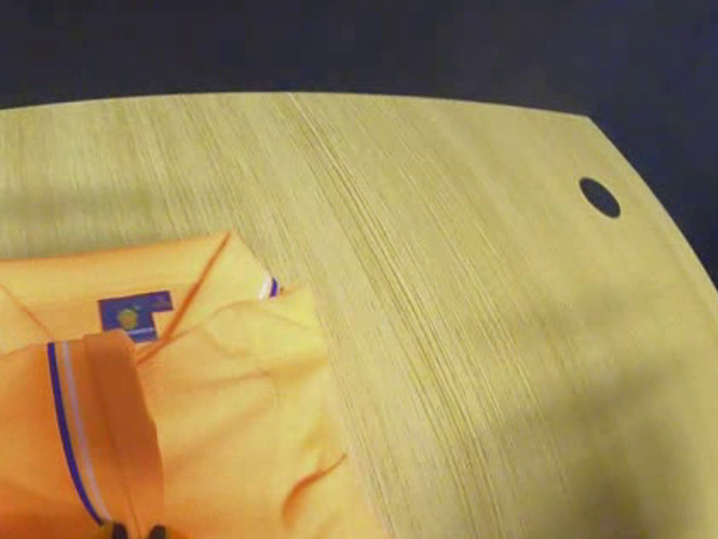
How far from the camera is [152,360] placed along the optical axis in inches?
10.10

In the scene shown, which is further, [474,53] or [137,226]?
[474,53]

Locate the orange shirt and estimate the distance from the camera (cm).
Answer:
(239, 434), 24.9 cm

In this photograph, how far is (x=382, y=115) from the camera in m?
0.48

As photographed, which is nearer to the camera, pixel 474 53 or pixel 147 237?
pixel 147 237

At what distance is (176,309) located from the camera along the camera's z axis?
0.29 meters

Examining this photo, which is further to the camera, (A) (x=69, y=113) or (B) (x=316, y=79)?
(B) (x=316, y=79)

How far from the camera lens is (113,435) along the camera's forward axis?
161mm

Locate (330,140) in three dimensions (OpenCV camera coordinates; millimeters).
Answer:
(-18, -117, 435)

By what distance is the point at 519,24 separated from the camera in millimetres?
448

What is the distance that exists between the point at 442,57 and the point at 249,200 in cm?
25.4

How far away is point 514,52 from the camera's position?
486 millimetres

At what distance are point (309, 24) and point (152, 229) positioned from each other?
21.7 centimetres

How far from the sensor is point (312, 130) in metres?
0.44

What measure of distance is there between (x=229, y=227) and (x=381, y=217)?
11.4 centimetres

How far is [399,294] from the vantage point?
1.180 ft

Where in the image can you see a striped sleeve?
[111,418]

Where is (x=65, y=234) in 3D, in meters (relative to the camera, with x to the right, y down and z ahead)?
(-0.178, -0.027, 0.299)

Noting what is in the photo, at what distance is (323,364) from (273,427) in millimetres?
54
